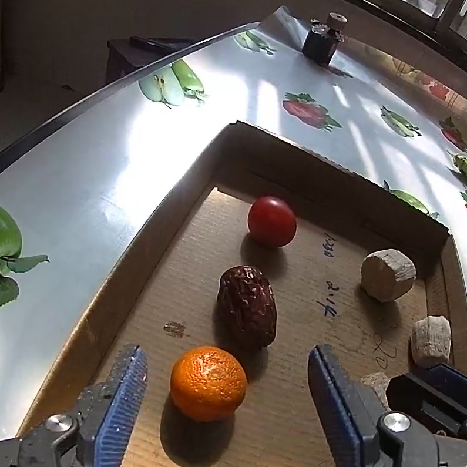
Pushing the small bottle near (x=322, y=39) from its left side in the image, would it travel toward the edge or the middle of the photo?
The edge
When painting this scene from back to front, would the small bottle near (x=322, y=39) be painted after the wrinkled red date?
No
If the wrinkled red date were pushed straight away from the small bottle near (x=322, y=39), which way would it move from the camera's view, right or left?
Left
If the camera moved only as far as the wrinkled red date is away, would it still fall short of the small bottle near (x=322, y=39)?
Yes
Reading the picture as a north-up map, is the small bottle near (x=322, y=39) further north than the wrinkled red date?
Yes
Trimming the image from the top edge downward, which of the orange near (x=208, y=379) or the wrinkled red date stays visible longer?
The orange
